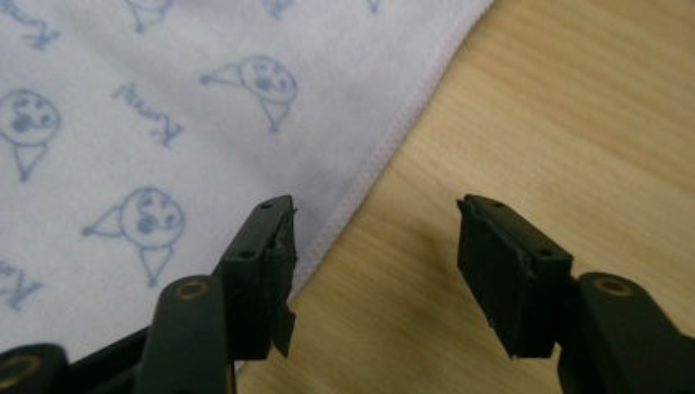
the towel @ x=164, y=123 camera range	11.3 centimetres
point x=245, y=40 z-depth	13.1 centimetres
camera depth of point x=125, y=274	10.4 centimetres
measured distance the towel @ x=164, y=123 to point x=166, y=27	4.4 centimetres
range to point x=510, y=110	13.3 centimetres
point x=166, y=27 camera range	13.0 centimetres
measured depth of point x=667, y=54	13.7 centimetres
